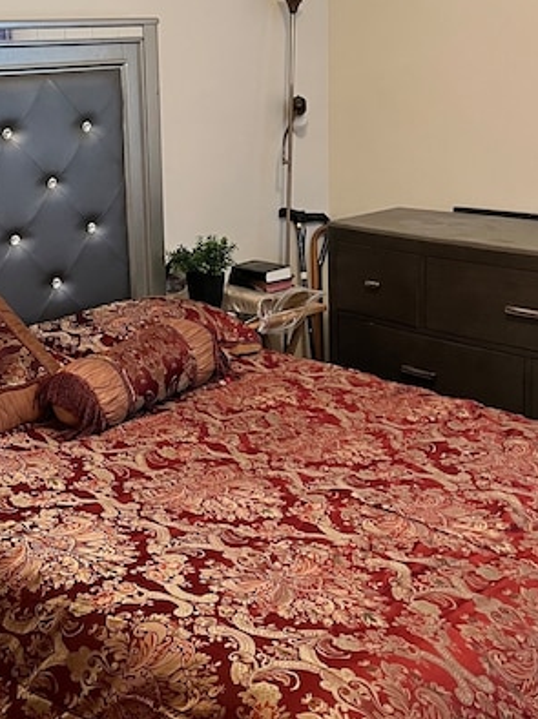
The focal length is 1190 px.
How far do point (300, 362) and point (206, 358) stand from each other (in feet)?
1.04

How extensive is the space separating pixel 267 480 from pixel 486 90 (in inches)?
73.2

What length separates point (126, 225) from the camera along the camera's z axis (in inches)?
135

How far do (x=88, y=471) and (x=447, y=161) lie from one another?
1.94m

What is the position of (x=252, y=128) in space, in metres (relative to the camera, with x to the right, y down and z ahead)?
(-0.05, -0.77, 3.92)

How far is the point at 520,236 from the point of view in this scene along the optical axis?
341 cm

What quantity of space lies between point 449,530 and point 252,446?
588 millimetres

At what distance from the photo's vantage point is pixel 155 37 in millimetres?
3399

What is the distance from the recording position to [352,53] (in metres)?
4.07

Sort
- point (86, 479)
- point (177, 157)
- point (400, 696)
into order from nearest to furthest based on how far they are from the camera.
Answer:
1. point (400, 696)
2. point (86, 479)
3. point (177, 157)

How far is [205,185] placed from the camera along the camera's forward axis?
12.5ft

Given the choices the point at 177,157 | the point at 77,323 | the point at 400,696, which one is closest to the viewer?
the point at 400,696

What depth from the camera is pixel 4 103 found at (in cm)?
303

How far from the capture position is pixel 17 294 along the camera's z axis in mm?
3181

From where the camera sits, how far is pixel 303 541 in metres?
2.14

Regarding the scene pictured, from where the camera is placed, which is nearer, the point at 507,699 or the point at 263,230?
the point at 507,699

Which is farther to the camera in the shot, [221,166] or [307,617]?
[221,166]

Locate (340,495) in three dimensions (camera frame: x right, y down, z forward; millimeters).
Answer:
(136, 259, 2333)

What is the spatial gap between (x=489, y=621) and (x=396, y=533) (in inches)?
12.3

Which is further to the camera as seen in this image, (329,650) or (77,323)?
(77,323)

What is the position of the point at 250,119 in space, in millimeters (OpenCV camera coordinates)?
(-60, -793, 3901)

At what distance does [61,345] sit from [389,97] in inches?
63.5

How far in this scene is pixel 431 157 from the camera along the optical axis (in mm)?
3951
